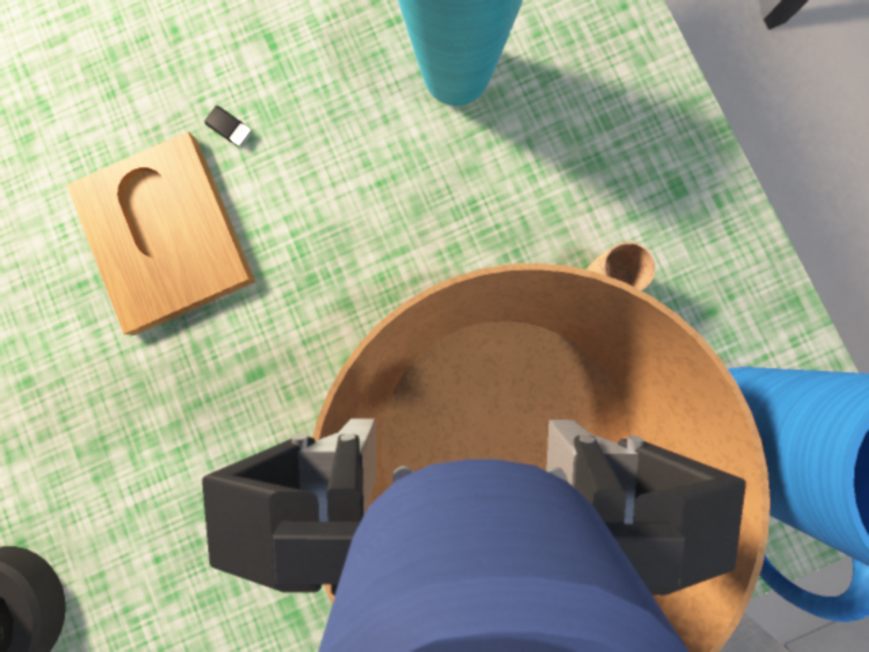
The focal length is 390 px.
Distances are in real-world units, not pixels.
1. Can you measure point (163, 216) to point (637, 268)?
346 mm
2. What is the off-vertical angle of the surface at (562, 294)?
12 degrees
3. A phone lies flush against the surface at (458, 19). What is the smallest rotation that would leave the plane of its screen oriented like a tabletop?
84 degrees
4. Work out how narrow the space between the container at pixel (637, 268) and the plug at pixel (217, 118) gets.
271 mm
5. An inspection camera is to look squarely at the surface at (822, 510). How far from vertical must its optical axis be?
90 degrees
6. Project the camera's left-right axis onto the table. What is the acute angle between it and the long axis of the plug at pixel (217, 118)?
35 degrees
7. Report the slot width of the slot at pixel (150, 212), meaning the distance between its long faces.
38 mm
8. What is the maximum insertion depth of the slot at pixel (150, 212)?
6 mm
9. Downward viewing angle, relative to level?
86 degrees
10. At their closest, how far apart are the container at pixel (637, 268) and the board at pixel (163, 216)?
243 mm
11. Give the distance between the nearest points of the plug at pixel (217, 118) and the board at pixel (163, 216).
12 mm
